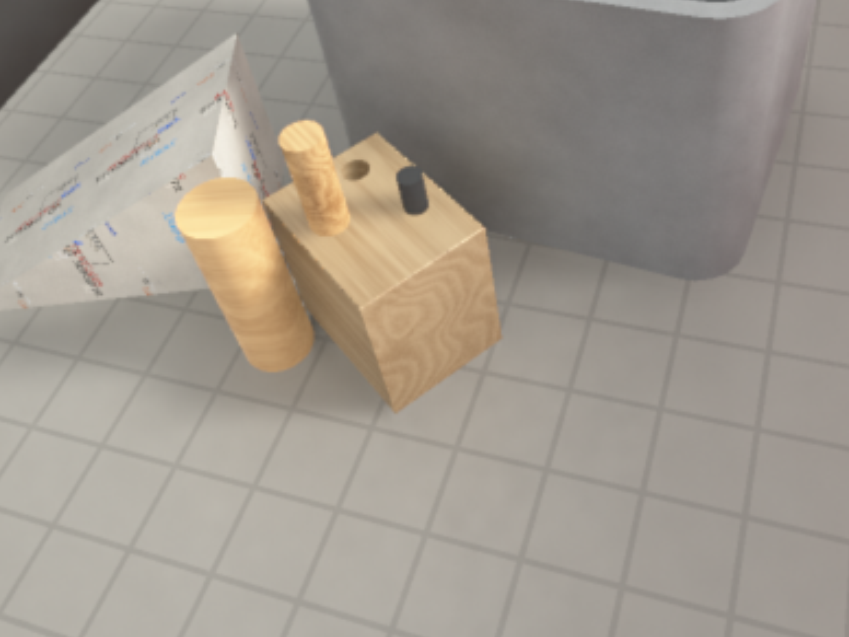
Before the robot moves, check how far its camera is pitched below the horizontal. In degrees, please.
52°.

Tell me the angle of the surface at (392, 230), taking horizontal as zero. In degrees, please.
0°.

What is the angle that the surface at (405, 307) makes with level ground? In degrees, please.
90°.

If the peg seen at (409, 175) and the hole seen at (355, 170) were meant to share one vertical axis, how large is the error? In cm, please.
3 cm.

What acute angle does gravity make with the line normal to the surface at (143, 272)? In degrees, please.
90°.

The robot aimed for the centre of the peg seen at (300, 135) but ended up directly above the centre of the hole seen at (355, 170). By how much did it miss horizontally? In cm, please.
3 cm.

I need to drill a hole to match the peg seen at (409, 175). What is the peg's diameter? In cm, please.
1 cm.

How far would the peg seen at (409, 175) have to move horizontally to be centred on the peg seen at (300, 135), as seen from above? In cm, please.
3 cm.

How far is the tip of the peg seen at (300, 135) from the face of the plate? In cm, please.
5 cm.

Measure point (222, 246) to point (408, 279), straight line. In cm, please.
7 cm.

